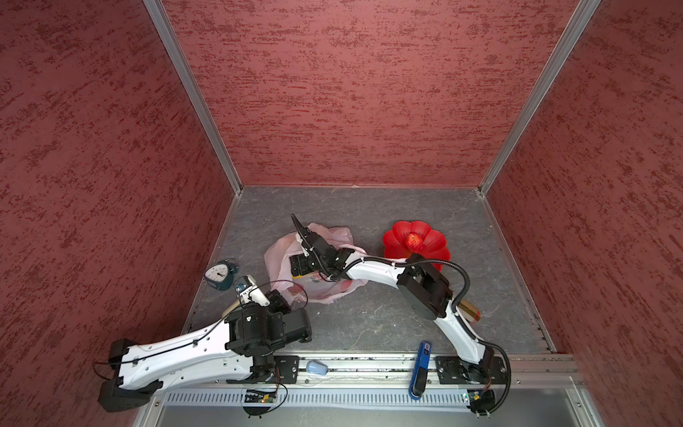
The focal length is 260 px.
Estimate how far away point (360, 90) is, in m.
0.899
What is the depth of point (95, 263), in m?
0.569
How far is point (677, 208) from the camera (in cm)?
53.2
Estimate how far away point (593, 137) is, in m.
0.718
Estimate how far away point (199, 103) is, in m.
0.928
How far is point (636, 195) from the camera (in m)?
0.608
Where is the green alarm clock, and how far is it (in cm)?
(219, 275), 90.3 cm
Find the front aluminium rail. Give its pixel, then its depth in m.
(344, 370), 0.767 m
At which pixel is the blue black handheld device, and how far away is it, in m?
(418, 382), 0.694 m
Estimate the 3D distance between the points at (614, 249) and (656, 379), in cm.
28.7
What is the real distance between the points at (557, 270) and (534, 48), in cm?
71.4
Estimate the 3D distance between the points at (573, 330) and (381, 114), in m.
0.932
